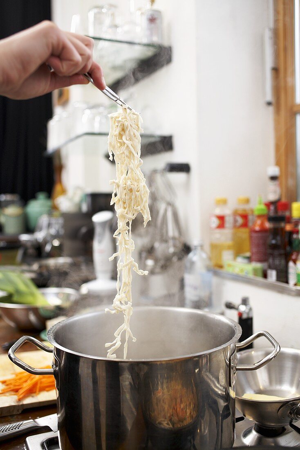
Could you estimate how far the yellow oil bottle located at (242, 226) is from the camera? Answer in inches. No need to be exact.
About 69 inches.

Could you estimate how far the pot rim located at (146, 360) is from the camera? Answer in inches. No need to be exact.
About 37 inches.

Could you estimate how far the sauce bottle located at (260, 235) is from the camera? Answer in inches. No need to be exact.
About 63 inches.

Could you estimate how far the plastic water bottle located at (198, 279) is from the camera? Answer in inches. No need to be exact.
About 67 inches.

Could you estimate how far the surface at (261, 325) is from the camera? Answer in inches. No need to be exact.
About 62 inches.

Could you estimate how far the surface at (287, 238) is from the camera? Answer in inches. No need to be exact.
About 61 inches.

